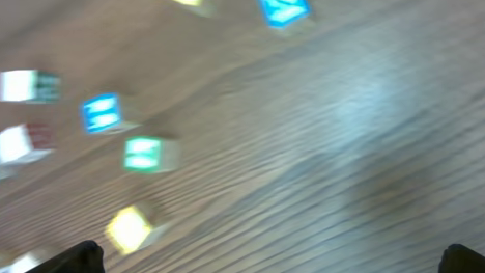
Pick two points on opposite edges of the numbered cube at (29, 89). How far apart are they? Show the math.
Real span ≈ 3.2 cm
Edge pixels: (29, 70), (29, 102)
Span in pixels = 102 − 70 = 32 px
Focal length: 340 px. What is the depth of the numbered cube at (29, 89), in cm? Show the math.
Distance from the camera = focal length × real span / span in pixels = 340 × 3.2 / 32 = 34.0 cm
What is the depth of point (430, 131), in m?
0.258
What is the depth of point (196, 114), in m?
0.314
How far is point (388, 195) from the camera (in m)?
0.265
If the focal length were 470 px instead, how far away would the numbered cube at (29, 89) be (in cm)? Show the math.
Distance from the camera = focal length × real span / span in pixels = 470 × 3.2 / 32 = 47.0 cm
